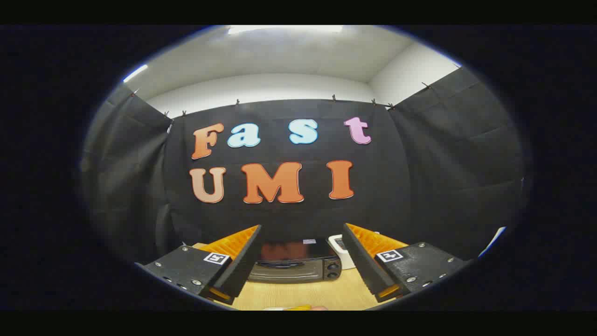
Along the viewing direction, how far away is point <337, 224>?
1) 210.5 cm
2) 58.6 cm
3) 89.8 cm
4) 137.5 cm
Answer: 3)
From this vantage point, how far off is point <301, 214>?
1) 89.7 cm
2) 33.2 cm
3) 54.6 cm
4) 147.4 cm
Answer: 1)
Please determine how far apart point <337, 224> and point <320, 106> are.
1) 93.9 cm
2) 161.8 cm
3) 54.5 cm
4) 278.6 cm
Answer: 1)
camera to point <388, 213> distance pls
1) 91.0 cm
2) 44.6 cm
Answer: 1)
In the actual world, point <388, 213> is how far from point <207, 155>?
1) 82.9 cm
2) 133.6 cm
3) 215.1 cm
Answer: 2)
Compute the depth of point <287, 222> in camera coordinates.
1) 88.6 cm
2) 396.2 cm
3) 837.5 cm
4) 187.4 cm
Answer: 1)
